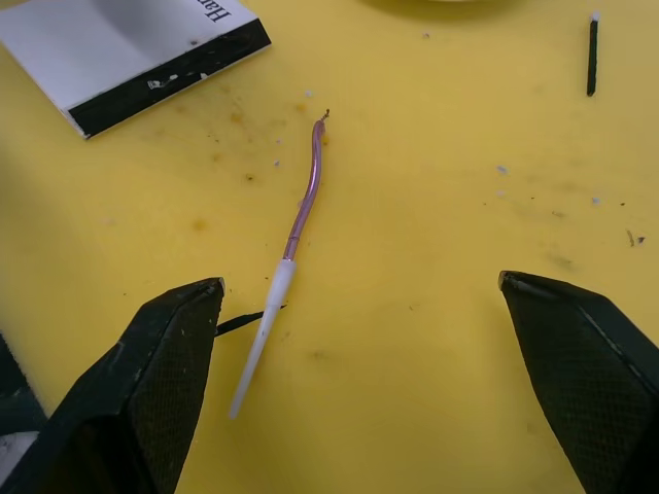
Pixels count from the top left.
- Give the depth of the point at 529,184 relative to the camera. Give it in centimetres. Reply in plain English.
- The camera is separated from the point at 529,184 by 14.6 cm.
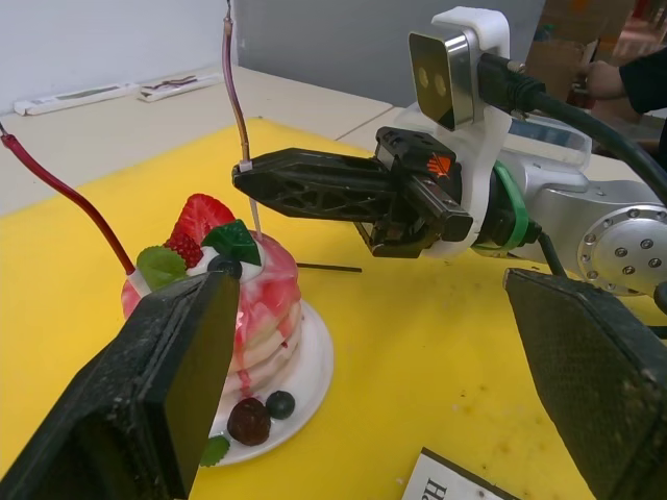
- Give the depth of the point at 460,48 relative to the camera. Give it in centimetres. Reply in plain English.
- The camera is separated from the point at 460,48 by 16.0 cm.
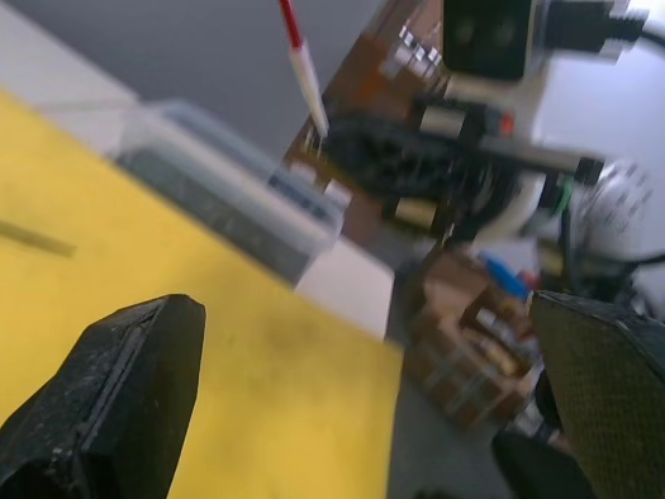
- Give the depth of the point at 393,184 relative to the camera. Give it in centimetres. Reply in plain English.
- The camera is separated from the point at 393,184 by 22.1 cm.
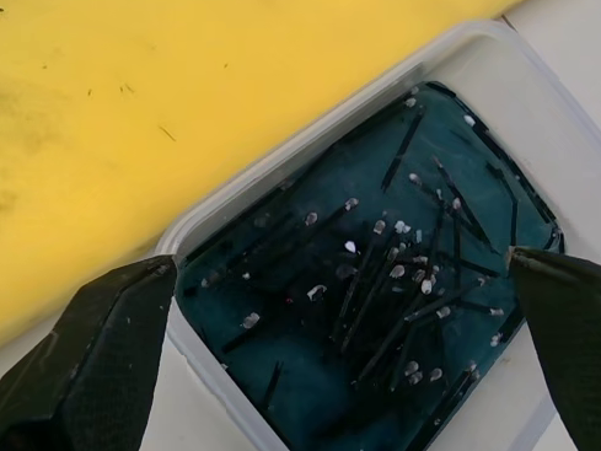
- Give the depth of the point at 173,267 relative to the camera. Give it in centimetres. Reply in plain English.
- The camera is separated from the point at 173,267 by 10.3 cm.
